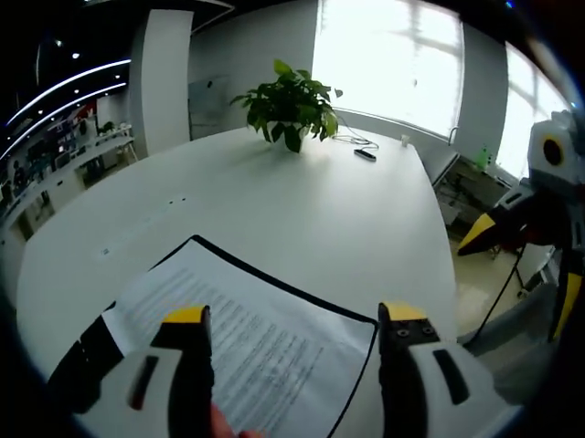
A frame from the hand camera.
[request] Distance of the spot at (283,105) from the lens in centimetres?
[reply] 59
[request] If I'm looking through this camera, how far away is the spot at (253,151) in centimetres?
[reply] 71
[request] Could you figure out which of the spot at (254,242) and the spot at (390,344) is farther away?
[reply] spot at (254,242)
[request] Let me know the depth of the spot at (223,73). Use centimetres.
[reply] 216
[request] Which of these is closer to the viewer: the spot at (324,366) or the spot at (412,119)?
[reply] spot at (324,366)
